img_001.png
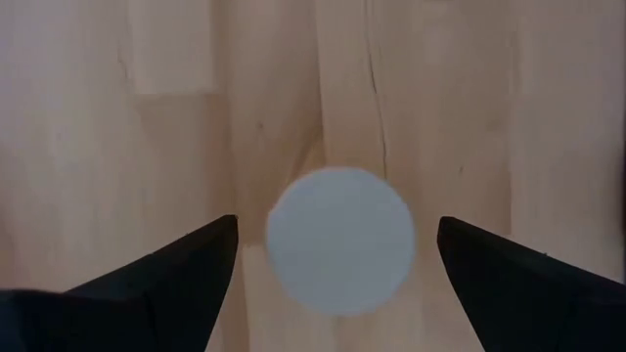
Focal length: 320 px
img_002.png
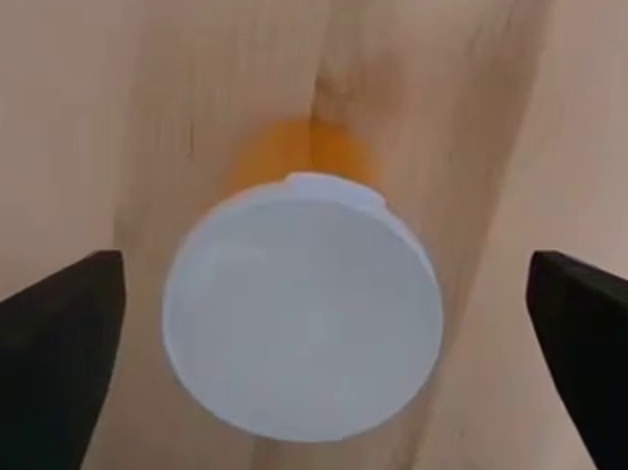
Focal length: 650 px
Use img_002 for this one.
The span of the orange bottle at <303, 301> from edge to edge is 4.3 cm.
